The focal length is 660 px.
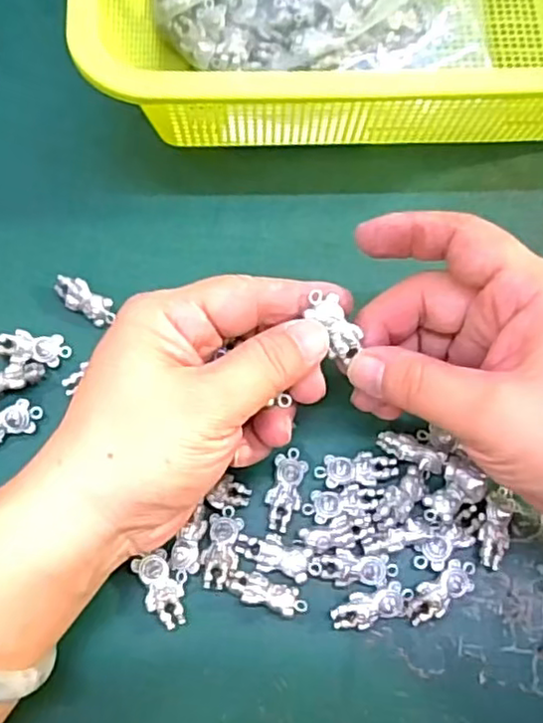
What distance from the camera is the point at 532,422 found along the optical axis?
0.203 metres

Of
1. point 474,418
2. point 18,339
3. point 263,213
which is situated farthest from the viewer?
point 263,213

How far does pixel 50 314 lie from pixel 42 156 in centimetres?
8.9

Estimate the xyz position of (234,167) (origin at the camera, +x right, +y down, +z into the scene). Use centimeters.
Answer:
(-1.9, -9.7, 33.2)

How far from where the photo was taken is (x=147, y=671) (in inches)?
9.94

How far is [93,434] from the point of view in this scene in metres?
0.203

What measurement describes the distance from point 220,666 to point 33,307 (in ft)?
0.583

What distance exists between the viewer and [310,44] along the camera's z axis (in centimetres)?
31.6

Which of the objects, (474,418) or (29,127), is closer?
(474,418)

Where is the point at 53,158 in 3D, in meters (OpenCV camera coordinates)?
(-0.110, -0.102, 0.334)

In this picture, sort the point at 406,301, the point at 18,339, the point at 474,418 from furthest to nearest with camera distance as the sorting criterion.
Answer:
the point at 18,339 → the point at 406,301 → the point at 474,418

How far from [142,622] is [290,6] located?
11.42 inches

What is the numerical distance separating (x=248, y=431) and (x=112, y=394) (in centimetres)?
5.6

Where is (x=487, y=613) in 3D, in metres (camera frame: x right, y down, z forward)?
(0.087, 0.101, 0.261)

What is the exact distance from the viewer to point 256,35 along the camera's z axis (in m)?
0.336

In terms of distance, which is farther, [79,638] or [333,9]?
[333,9]

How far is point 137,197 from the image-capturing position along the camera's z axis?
0.326 metres

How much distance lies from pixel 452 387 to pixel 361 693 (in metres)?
0.127

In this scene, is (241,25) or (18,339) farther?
(241,25)

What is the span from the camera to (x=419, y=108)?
0.323m

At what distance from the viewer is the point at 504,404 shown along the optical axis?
0.679 feet

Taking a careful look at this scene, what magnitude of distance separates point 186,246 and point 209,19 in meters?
0.116

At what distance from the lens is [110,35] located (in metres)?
0.331
